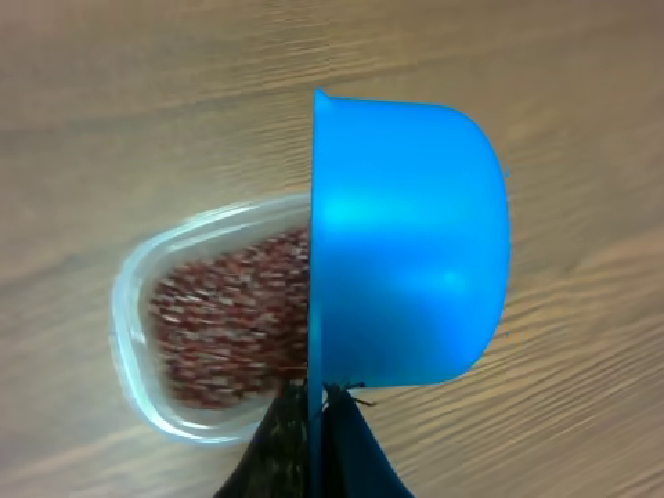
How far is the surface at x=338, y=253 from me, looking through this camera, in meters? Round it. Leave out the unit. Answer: 0.09
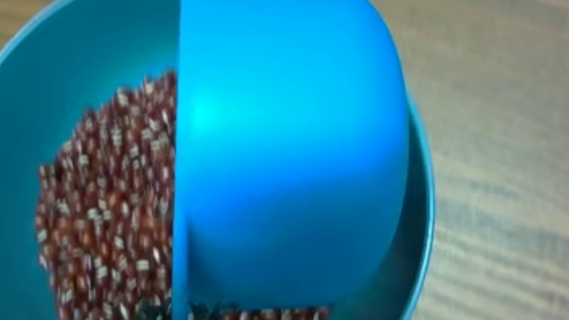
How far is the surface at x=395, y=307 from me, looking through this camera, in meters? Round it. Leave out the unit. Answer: 0.16
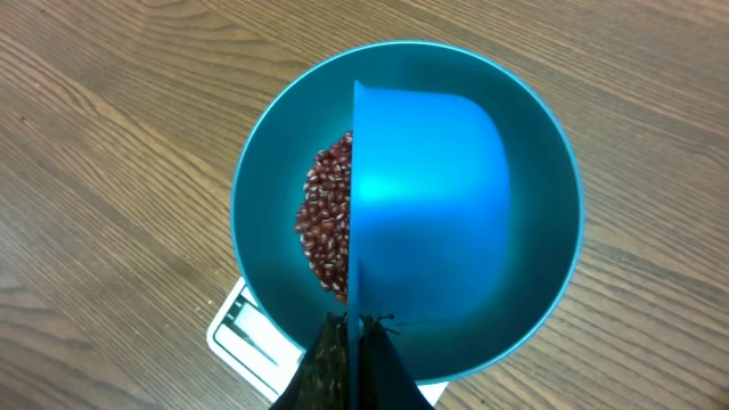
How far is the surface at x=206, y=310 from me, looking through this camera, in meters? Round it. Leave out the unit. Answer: 0.28
